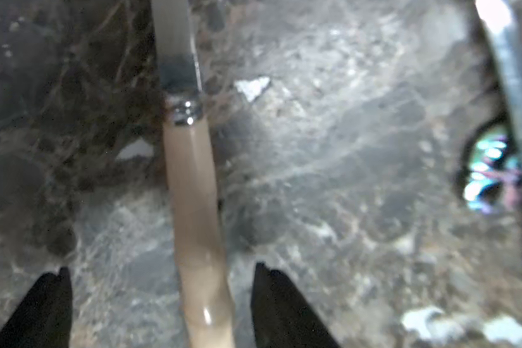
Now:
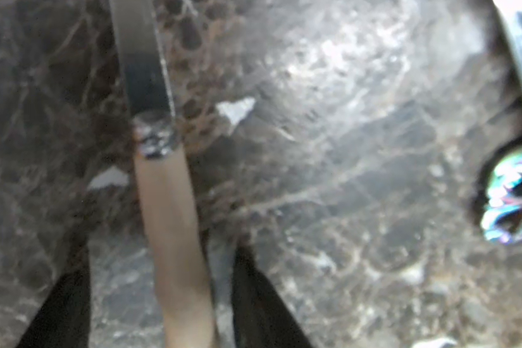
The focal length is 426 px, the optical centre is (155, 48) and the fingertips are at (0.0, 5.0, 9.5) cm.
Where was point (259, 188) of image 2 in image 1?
[270, 160]
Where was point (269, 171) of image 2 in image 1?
[279, 145]
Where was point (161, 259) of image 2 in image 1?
[182, 221]
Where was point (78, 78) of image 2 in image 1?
[113, 55]
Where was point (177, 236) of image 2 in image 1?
[198, 200]
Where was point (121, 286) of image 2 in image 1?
[141, 255]
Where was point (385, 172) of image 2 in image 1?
[380, 147]
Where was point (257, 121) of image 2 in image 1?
[270, 98]
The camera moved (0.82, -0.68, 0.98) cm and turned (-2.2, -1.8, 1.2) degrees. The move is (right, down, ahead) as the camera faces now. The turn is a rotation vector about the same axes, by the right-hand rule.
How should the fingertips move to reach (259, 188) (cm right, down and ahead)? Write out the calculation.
In image 1: (270, 160)
Lens distortion: small
Without the rotation = (270, 160) rotated by (2.2, 1.8, -1.2) degrees = (286, 141)
Parallax in y = 141 − 188 = -47 px
Pixels from centre = 141 − 48 = 93 px
Depth = (focal length × move down − pixels from centre × move ahead) / parallax = (426 × (-0.68) − 93 × 0.98) / (-47) = (-289.68 − 91.14) / (-47) = -380.82 / (-47) = 8.1 cm
Right of the camera ≈ 2.0 cm
Down from the camera ≈ 2.5 cm
Offset = (right, down, depth) − fingertips = (2.0, 2.5, 8.1) − (0.0, 5.0, 9.5) = (2.0, -2.5, -1.4) cm
Would the fingertips close on that exact spot? no
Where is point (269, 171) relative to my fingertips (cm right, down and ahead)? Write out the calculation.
In image 1: (279, 145)
Lens distortion: small
Without the rotation = (279, 145) rotated by (2.2, 1.8, -1.2) degrees = (294, 126)
Parallax in y = 126 − 171 = -45 px
Pixels from centre = 126 − 48 = 78 px
Depth = (focal length × move down − pixels from centre × move ahead) / parallax = (426 × (-0.68) − 78 × 0.98) / (-45) = (-289.68 − 76.44) / (-45) = -366.12 / (-45) = 8.1 cm
Right of the camera = (x − centre x) × depth / focal length = (269 − 155) × 8.1 / 426 = 2.2 cm
Down from the camera = (y − centre y) × depth / focal length = (171 − 48) × 8.1 / 426 = 2.3 cm
Offset = (right, down, depth) − fingertips = (2.2, 2.3, 8.1) − (0.0, 5.0, 9.5) = (2.2, -2.7, -1.4) cm
Would the fingertips close on that exact spot? no
